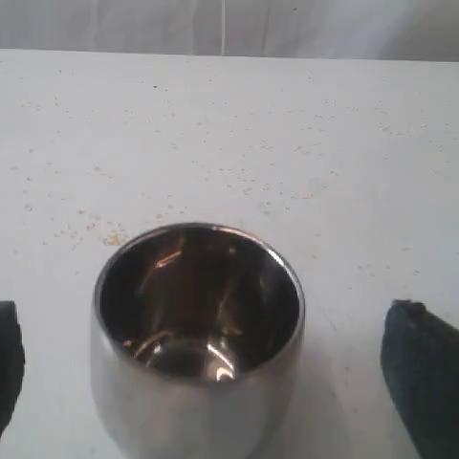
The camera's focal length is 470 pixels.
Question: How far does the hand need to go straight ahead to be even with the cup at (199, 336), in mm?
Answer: Looks like 73mm.

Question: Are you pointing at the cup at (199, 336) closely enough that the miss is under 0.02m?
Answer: nope

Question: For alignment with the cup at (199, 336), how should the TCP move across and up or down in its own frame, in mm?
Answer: It's 1mm left and 53mm down in the gripper's frame.

